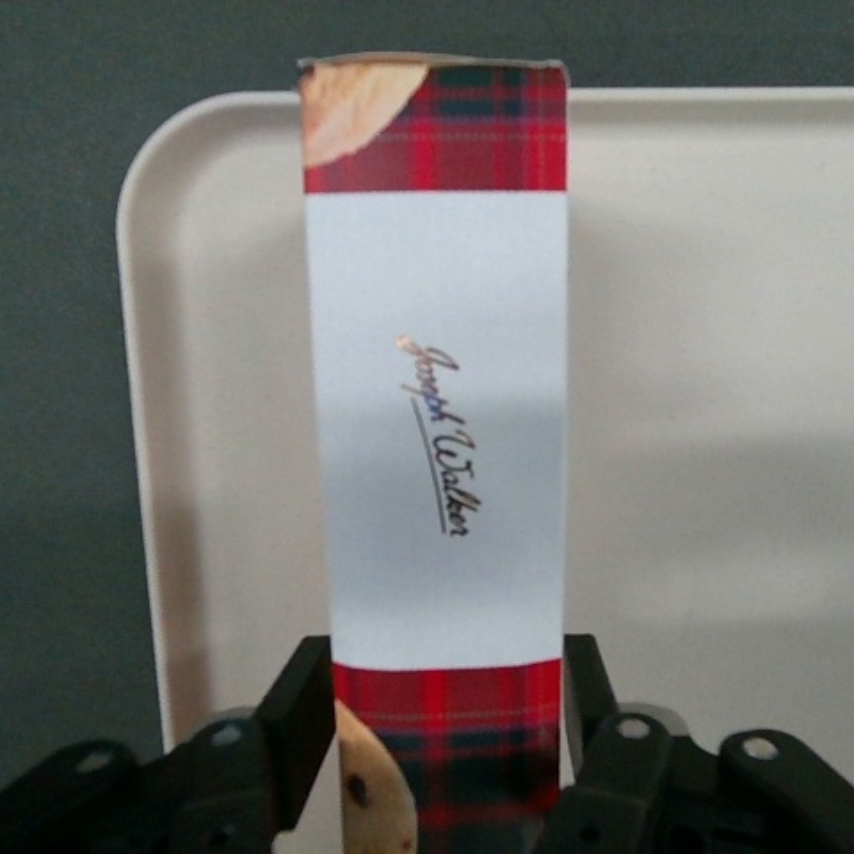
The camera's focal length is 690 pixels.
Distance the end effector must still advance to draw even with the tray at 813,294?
About 4.2 cm.

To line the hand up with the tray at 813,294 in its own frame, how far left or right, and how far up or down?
Right: 10.2 cm / up: 8.6 cm.

